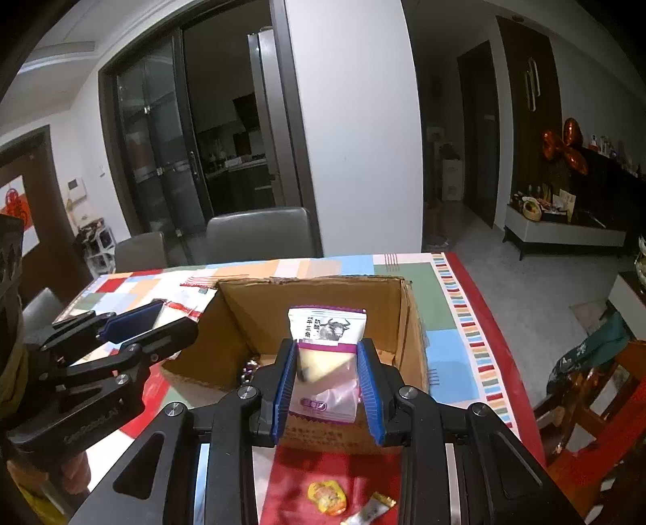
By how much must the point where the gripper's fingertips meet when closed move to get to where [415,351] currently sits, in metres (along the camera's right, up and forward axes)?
(0.073, -0.024, 0.063)

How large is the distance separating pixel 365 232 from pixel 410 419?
4.460 feet

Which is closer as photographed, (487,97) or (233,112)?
(487,97)

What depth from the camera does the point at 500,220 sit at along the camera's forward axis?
2.033 meters

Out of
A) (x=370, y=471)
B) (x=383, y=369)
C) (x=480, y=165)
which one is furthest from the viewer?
(x=480, y=165)

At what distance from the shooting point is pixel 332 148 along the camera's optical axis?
1.134m

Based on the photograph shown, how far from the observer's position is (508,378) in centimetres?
26.5

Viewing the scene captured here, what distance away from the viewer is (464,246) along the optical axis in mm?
1978

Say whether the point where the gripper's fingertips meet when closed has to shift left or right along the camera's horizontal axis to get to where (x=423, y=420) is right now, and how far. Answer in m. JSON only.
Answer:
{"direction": "right", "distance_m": 0.029}

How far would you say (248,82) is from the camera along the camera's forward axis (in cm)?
247.6

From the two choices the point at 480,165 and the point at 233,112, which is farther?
the point at 233,112

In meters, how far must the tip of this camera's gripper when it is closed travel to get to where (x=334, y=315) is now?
0.017

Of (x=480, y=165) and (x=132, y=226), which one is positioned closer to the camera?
(x=132, y=226)

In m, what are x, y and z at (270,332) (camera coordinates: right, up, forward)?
(-0.077, -0.074, 0.330)

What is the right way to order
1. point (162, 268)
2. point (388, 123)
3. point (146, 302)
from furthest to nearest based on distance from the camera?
point (388, 123), point (162, 268), point (146, 302)

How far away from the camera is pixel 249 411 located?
0.071m

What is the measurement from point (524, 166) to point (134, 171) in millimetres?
3276

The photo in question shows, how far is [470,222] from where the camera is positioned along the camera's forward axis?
241.4 cm

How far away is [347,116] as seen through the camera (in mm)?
1032

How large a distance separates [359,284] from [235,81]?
12.187 feet

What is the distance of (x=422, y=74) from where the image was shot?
240.7 cm

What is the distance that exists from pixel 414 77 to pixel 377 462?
1397 mm

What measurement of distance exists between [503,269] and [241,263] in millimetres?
1905

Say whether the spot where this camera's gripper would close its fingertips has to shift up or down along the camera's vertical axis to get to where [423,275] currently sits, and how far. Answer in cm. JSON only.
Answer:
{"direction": "up", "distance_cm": 4.3}

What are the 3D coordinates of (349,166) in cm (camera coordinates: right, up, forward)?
(12.0, 57.1, 118.0)

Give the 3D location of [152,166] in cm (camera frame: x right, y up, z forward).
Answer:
(-125.6, 80.2, 133.6)

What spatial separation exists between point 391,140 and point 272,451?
1.280 m
